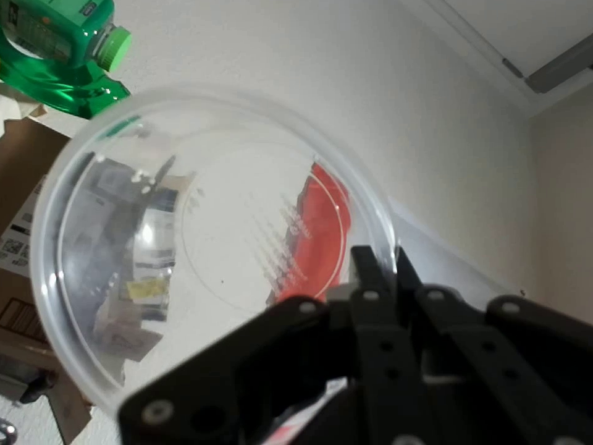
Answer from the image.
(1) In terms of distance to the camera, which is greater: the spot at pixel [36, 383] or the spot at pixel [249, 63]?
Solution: the spot at pixel [249, 63]
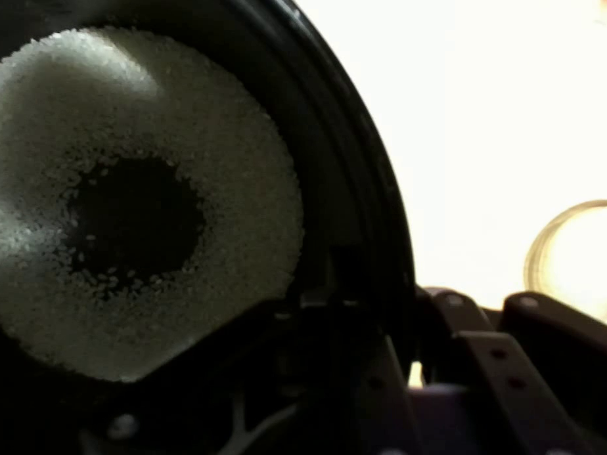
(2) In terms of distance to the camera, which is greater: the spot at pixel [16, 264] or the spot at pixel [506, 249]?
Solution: the spot at pixel [506, 249]
